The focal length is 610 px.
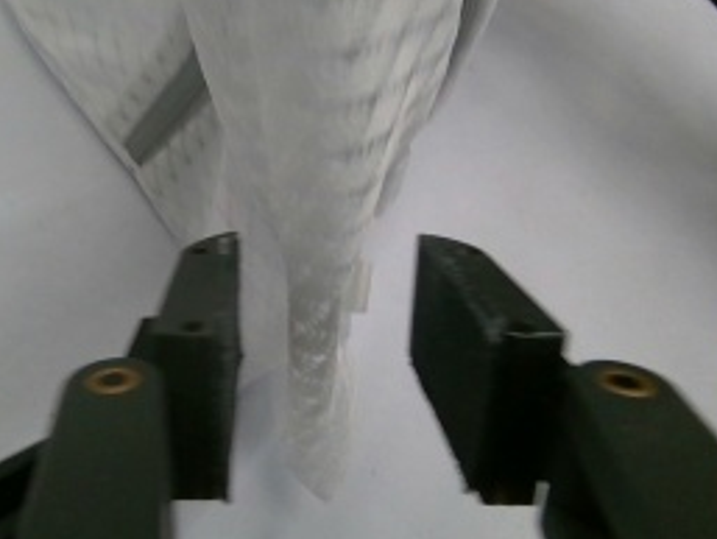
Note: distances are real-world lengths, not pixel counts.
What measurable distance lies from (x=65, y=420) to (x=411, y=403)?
134 mm

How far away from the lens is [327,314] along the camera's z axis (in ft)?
0.390

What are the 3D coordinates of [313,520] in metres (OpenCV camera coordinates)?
(-0.012, 0.064, 0.153)

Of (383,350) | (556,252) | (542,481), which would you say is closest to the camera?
(542,481)

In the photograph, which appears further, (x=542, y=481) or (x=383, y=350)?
(x=383, y=350)

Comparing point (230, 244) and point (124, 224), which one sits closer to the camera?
point (230, 244)

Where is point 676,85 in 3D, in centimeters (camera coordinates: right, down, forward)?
(17.9, -10.5, 37.7)

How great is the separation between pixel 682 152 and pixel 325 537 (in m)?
0.292

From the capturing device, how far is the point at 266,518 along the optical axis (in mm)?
147

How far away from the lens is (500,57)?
0.295 m

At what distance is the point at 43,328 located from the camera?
135 mm

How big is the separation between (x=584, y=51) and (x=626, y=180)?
79mm

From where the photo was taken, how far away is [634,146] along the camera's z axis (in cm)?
32.3

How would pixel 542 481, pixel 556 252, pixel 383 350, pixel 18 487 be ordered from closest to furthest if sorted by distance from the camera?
pixel 18 487
pixel 542 481
pixel 383 350
pixel 556 252

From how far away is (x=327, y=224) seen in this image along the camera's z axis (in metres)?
0.110

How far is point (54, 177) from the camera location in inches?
5.98

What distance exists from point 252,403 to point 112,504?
10.7 centimetres

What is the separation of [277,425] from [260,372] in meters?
0.015

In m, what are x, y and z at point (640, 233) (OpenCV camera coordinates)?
(0.124, -0.016, 0.292)

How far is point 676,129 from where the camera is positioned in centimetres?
35.3

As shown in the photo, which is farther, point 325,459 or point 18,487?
point 325,459

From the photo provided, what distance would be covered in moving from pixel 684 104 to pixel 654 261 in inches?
5.18

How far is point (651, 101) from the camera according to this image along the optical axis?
35.3 cm
